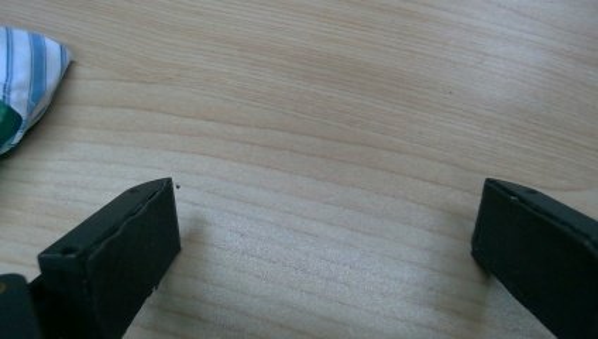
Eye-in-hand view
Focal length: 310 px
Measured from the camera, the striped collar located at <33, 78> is 11.2 centimeters away.
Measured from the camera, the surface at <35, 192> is 10.3 centimeters away.
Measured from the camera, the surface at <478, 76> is 12.6 centimeters away.
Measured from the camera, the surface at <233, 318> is 8.6 centimeters away.
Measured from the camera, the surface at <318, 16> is 14.3 centimeters away.
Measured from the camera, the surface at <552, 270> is 6.0 centimeters away.
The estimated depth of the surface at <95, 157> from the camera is 10.9 centimeters.
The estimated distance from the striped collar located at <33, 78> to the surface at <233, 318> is 11.3 centimeters.
